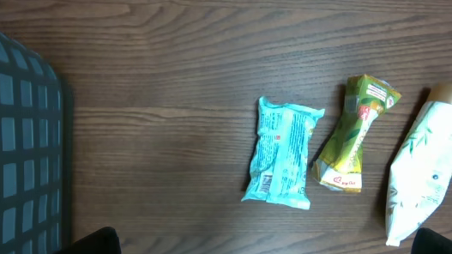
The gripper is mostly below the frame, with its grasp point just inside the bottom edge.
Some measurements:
**What is the separation between the fingertips and the barcode at x=266, y=181?**
about 23.6cm

**In gripper-forward terms, how far away is the green packet at x=371, y=96 from the tips?**
about 21.8cm

**How much left-right adjustment before the fingers are lined up with the green packet at x=371, y=96?**
right: 11.9cm

